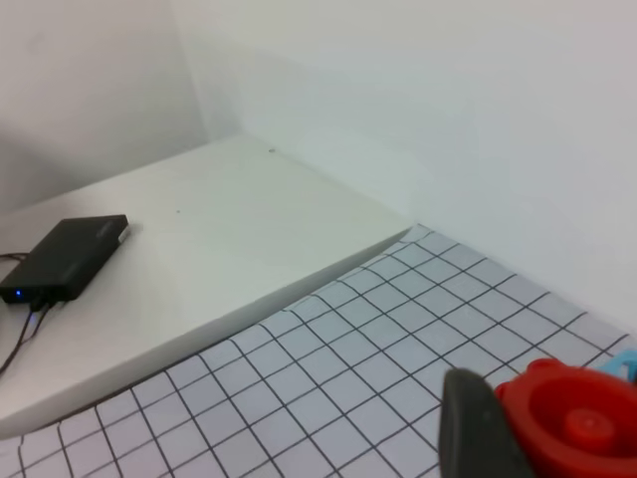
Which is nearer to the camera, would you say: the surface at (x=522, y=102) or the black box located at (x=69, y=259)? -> Pretty sure it's the surface at (x=522, y=102).
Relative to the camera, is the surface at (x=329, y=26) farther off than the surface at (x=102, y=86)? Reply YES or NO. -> NO.
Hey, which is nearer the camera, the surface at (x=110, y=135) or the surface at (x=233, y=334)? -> The nearer one is the surface at (x=233, y=334).
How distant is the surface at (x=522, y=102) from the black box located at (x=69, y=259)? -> Straight line: 69.2 cm.
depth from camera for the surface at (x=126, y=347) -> I'd say 77.6 cm.
